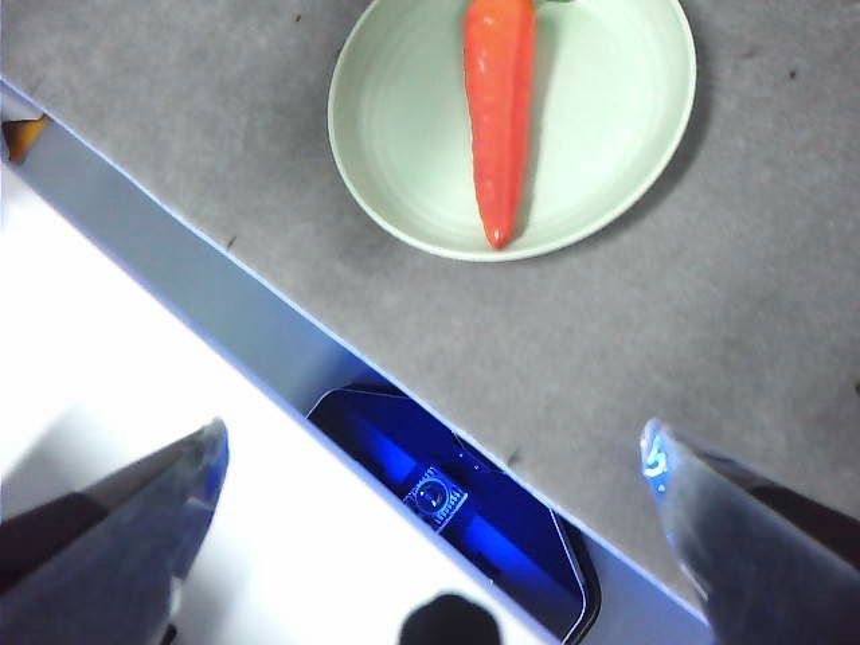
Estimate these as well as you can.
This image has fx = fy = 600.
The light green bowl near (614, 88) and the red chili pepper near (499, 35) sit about 2.7 in from each other.
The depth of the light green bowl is 13.2 in.
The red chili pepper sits 13.0 in from the camera.
